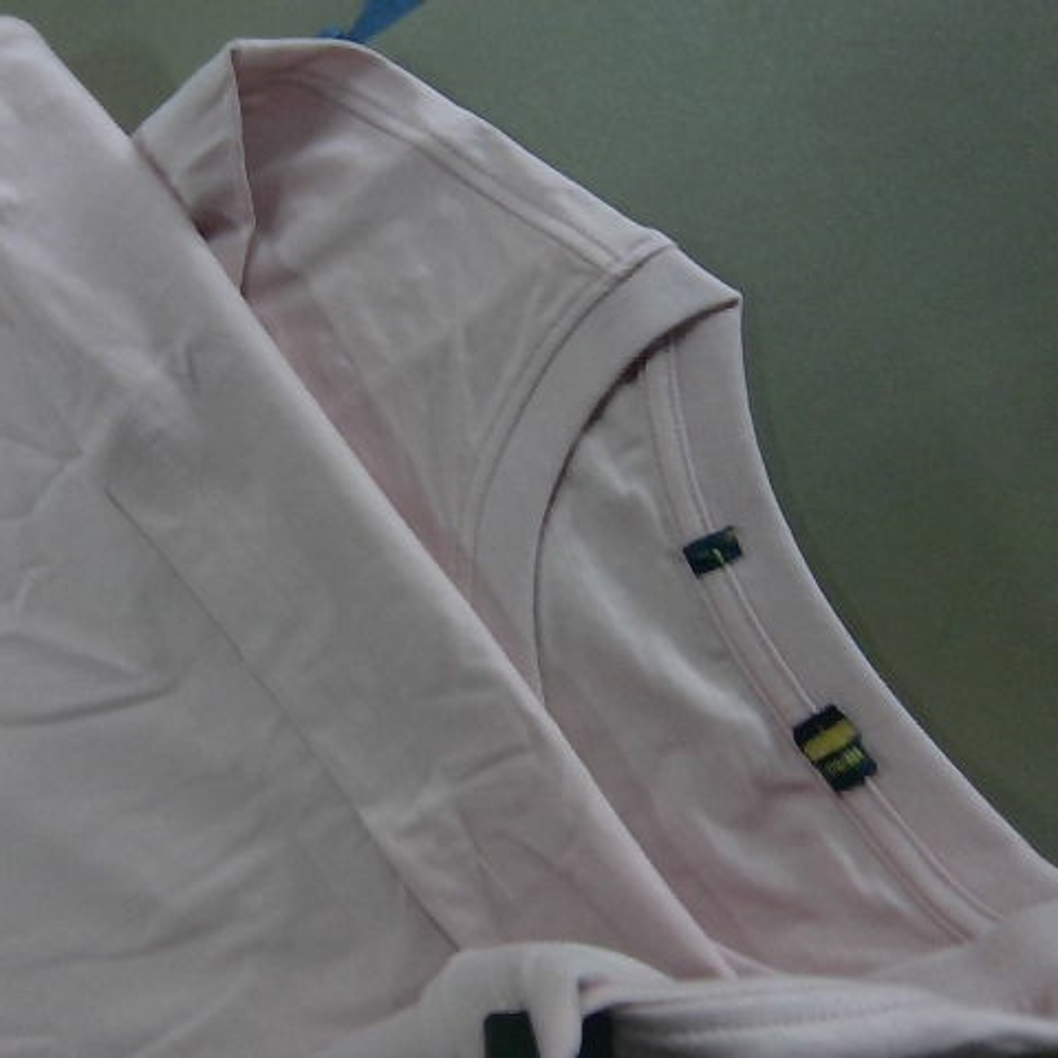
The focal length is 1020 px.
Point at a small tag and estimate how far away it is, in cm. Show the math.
Position in the image: (825, 737)
Opposite edges: (810, 717), (861, 781)
Apparent size = sqrt((861 - 810)^2 + (781 - 717)^2) = 82 px
Real size: about 1.7 cm
Depth = focal length * real size / apparent size = 1020 * 1.7 / 82 = 21.1 cm
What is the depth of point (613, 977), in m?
0.18
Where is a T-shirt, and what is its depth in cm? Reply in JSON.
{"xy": [296, 644], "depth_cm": 25.8}
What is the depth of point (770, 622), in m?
0.24
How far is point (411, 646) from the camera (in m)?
0.24
